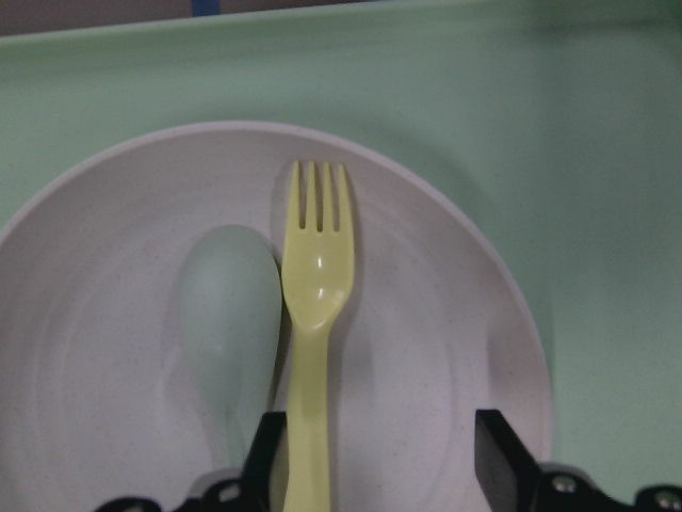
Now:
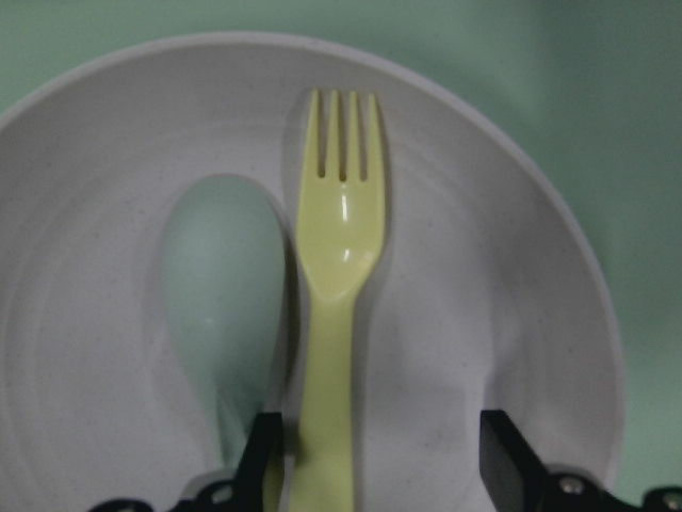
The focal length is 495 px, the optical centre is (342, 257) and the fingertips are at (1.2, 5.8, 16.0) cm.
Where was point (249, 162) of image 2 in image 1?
[246, 216]
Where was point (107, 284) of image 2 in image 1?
[127, 317]
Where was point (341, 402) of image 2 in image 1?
[319, 416]
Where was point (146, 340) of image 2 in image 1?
[159, 365]
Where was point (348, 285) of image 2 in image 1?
[324, 318]
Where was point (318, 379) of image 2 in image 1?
[299, 397]
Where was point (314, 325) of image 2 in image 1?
[297, 351]
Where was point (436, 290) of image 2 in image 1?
[399, 321]
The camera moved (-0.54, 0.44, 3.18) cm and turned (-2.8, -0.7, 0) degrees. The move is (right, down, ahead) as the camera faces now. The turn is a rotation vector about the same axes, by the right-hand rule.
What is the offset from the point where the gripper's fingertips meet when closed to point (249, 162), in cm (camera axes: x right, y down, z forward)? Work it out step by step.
Same point in image 1: (246, 216)
Lens distortion: small
Corrected for the turn = (246, 216) rotated by (2.8, 0.7, 0) degrees = (252, 192)
Parallax in y = 192 - 162 = 30 px
Pixels from centre = 192 - 257 = -65 px
Depth = (focal length * move down - pixels from centre * move ahead) / parallax = (495 * 0.44 - (-65) * 3.18) / 30 = (217.8 - (-206.7)) / 30 = 424.5 / 30 = 14.2 cm
Right of the camera = (x - centre x) * depth / focal length = (249 - 342) * 14.2 / 495 = -2.7 cm
Down from the camera = (y - centre y) * depth / focal length = (162 - 257) * 14.2 / 495 = -2.7 cm
From the fingertips = (right, down, depth) - fingertips = (-2.7, -2.7, 14.2) - (1.2, 5.8, 16.0) = (-3.9, -8.5, -1.8) cm
Would the fingertips close on that exact spot? no
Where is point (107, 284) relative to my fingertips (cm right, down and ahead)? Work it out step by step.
Same point in image 1: (127, 317)
Lens distortion: small
Corrected for the turn = (127, 317) rotated by (2.8, 0.7, 0) degrees = (135, 292)
Parallax in x = 135 - 107 = 28 px
Pixels from centre = 135 - 342 = -207 px
Depth = (focal length * move right - pixels from centre * move ahead) / parallax = (495 * (-0.54) - (-207) * 3.18) / 28 = (-267.3 - (-658.26)) / 28 = 390.96 / 28 = 14.0 cm
Right of the camera = (x - centre x) * depth / focal length = (107 - 342) * 14.0 / 495 = -6.6 cm
Down from the camera = (y - centre y) * depth / focal length = (284 - 257) * 14.0 / 495 = 0.8 cm
From the fingertips = (right, down, depth) - fingertips = (-6.6, 0.8, 14.0) - (1.2, 5.8, 16.0) = (-7.8, -5.0, -2.0) cm
Would the fingertips close on that exact spot? no
